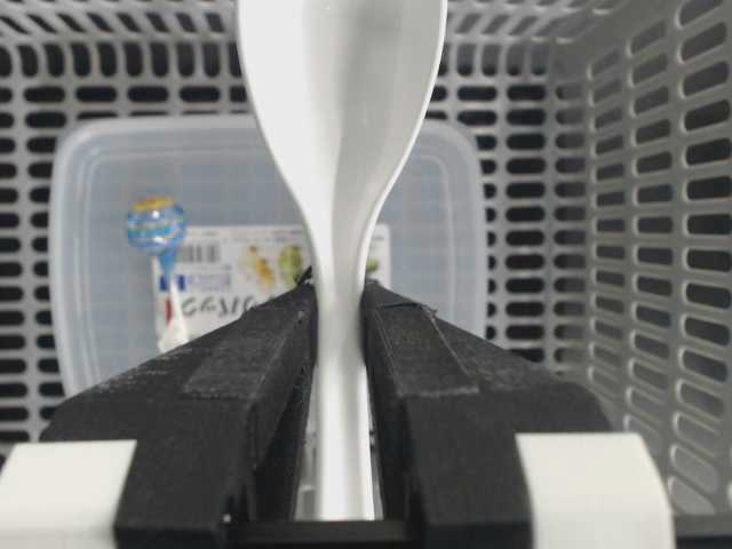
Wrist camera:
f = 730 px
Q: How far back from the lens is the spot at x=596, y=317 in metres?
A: roughly 0.415 metres
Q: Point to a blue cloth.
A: I'd need a view that shows the blue cloth, and this one doesn't.
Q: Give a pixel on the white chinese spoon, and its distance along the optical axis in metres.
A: x=342, y=92, 0.171 metres
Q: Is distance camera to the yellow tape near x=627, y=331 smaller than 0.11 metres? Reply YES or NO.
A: This image doesn't seem to have a yellow tape in it.
